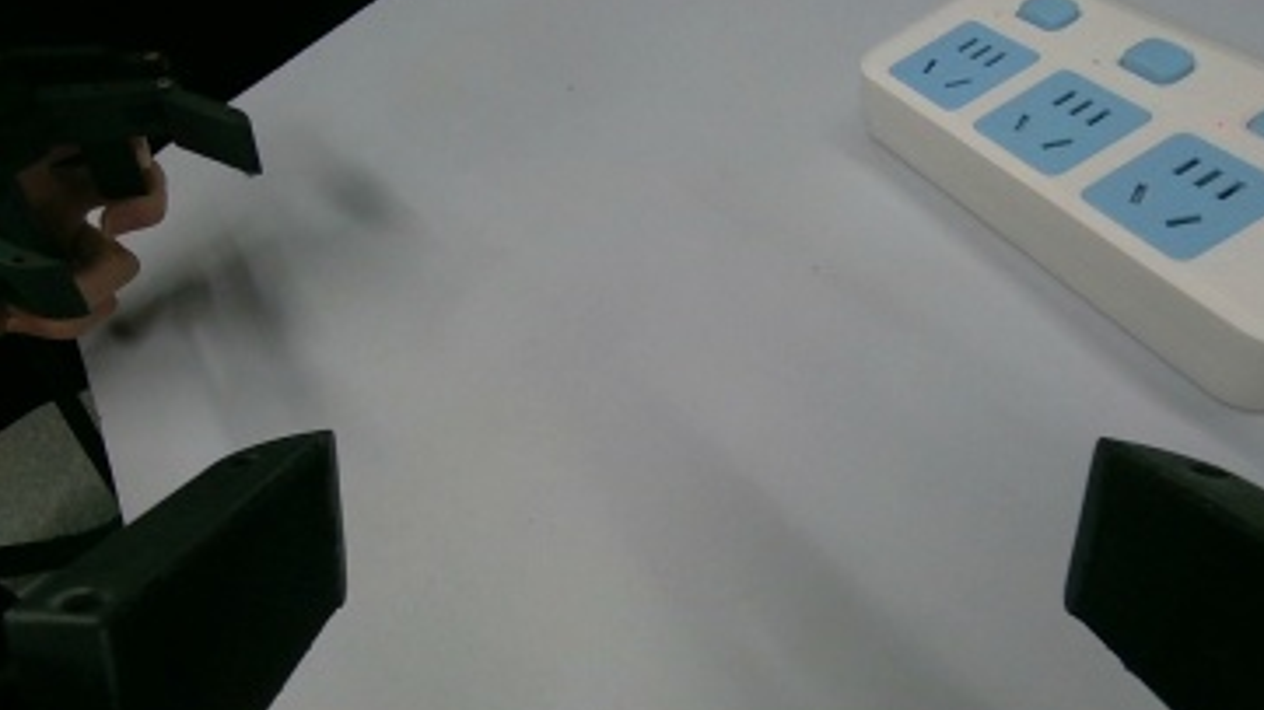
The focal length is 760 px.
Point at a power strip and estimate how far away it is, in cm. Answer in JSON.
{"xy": [1143, 155], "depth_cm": 20.1}
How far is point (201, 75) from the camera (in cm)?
59.8
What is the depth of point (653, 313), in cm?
27.1
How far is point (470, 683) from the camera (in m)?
0.219
